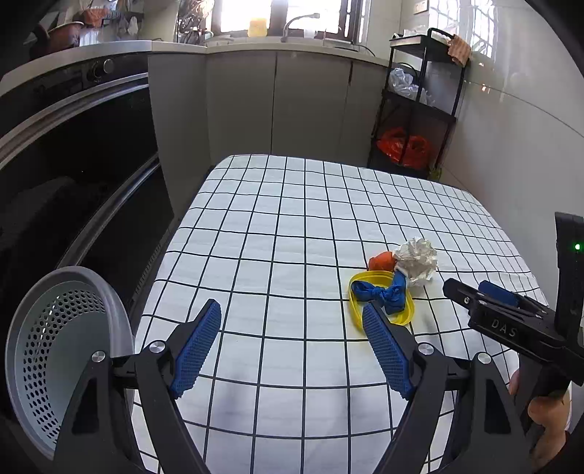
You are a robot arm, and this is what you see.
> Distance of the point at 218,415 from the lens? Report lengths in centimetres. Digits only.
13.8
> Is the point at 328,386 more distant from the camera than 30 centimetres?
Nope.
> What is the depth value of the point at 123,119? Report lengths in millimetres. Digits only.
407
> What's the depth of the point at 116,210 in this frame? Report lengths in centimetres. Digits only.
46.8
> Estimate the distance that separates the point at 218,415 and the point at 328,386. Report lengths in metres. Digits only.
0.099
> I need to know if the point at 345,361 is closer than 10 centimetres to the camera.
Nope.
